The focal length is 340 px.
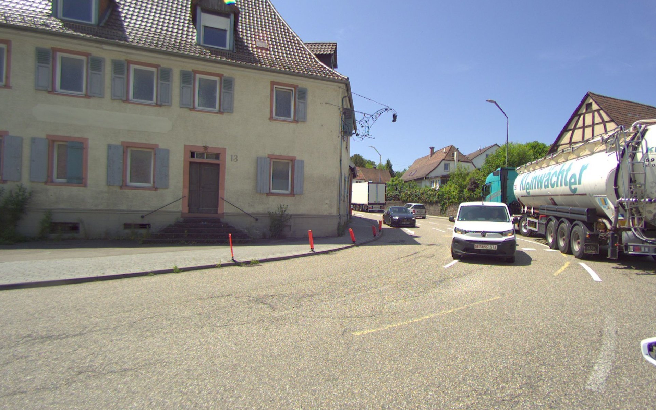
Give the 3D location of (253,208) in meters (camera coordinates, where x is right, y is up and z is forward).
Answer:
(-3.22, -0.15, 14.61)

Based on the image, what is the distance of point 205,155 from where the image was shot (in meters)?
14.1

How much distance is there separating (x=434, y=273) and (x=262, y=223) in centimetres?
859

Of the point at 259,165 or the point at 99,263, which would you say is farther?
the point at 259,165

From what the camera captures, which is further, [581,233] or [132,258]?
[581,233]

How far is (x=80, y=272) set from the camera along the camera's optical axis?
23.0 feet

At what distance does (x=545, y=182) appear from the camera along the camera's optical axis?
13.8 m

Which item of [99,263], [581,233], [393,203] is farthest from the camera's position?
[393,203]

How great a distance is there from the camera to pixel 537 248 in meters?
12.8

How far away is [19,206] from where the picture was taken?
11.9 m

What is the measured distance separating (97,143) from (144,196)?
8.09ft

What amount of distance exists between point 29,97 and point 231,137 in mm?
6913

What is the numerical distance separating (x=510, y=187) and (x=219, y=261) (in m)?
18.8

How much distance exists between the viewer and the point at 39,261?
7958mm

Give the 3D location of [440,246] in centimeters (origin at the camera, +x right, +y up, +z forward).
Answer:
(438, -157, 1311)

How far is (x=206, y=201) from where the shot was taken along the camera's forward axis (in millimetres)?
14139

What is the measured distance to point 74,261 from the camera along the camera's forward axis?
26.6 ft

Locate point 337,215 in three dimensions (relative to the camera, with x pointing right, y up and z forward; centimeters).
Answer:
(44, -49, 1658)

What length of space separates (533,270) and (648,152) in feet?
12.7

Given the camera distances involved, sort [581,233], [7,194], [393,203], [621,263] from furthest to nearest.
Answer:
[393,203]
[7,194]
[581,233]
[621,263]

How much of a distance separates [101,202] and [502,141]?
33.2 meters

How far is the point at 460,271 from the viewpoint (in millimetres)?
8282
